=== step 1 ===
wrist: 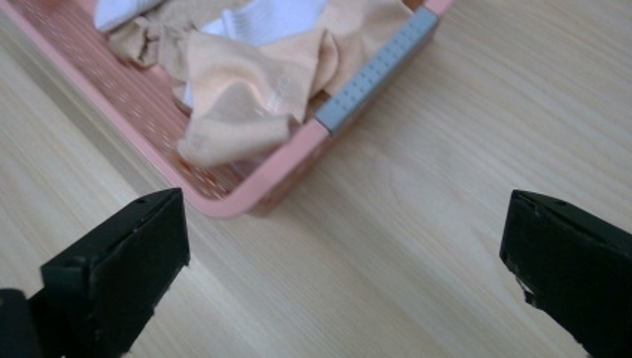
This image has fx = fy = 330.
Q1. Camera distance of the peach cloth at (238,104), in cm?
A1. 17.5cm.

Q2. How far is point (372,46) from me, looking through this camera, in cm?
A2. 19.0cm.

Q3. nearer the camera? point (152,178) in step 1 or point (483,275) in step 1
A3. Point (483,275) in step 1.

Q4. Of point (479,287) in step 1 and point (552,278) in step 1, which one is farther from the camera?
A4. Point (479,287) in step 1.

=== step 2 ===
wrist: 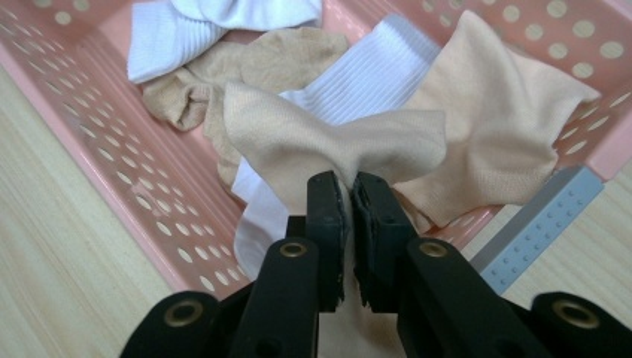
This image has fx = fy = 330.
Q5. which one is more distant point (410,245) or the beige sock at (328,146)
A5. The beige sock at (328,146).

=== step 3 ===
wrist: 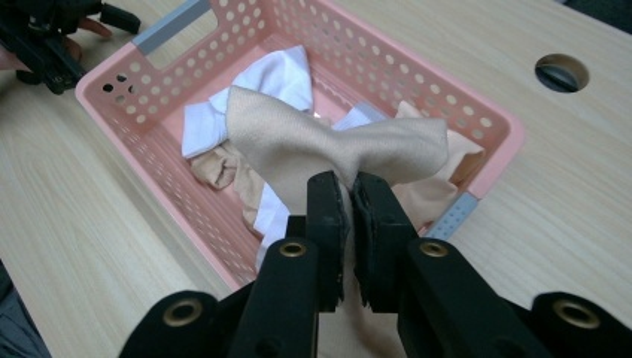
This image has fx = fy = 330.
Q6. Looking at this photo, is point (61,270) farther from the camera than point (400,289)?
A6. Yes.

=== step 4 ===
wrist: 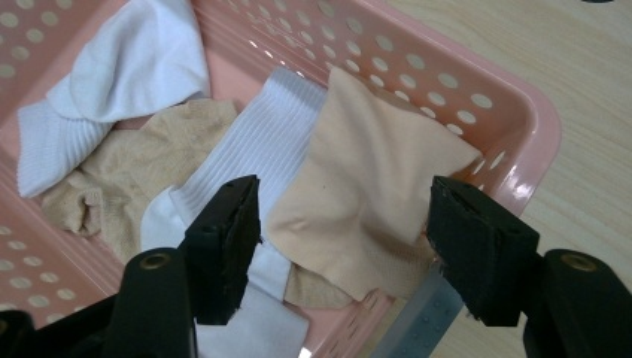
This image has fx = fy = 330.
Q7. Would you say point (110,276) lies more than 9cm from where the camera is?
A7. Yes.

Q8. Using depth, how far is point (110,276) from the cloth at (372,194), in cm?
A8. 17.4cm.

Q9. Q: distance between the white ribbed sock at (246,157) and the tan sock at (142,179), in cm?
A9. 6.2cm.

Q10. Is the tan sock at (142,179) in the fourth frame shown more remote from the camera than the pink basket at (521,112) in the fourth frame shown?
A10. Yes.

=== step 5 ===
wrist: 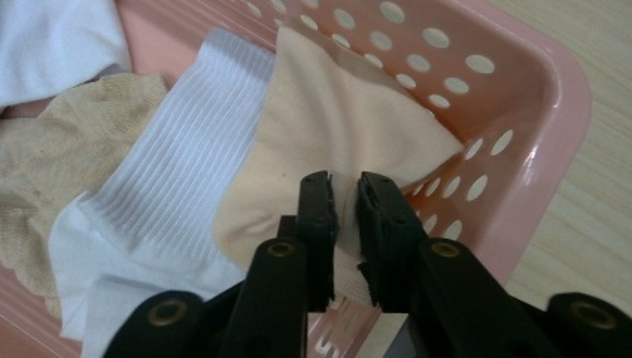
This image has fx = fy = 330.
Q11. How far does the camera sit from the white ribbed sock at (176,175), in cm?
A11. 14.4cm.

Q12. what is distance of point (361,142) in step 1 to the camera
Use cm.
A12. 22.8cm.

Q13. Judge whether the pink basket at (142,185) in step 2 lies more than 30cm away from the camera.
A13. No.

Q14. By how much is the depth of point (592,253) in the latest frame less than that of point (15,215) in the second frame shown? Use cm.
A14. 5.5cm.

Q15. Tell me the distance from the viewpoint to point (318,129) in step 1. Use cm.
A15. 14.5cm.

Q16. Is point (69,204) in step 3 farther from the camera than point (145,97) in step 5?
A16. Yes.

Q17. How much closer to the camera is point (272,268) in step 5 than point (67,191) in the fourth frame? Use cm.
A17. 13.5cm.

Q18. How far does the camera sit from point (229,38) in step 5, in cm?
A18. 15.4cm.

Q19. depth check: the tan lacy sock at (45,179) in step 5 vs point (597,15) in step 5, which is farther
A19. Point (597,15) in step 5.

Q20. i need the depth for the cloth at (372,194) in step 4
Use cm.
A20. 13.2cm.

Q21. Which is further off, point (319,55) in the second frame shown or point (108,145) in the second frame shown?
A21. Point (319,55) in the second frame shown.

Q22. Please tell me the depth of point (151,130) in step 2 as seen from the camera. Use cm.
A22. 21.6cm.

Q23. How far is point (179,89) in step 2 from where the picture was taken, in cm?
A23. 20.8cm.

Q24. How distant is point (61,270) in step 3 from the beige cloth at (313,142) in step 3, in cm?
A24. 31.1cm.

